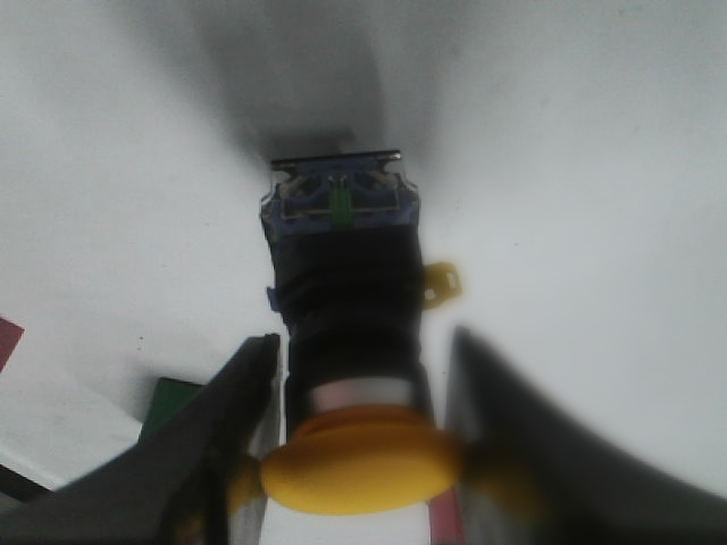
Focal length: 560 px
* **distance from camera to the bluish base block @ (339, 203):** 124 mm.
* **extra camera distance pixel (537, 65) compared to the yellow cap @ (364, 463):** 34 mm.
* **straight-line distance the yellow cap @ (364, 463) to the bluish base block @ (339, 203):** 57 mm.
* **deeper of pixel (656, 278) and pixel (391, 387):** Pixel (656, 278).
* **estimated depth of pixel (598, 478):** 66 mm.
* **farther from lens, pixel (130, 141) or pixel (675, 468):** Pixel (675, 468).
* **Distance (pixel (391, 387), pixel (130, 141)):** 94 mm.
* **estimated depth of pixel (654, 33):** 115 mm.
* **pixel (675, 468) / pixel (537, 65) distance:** 222 mm.
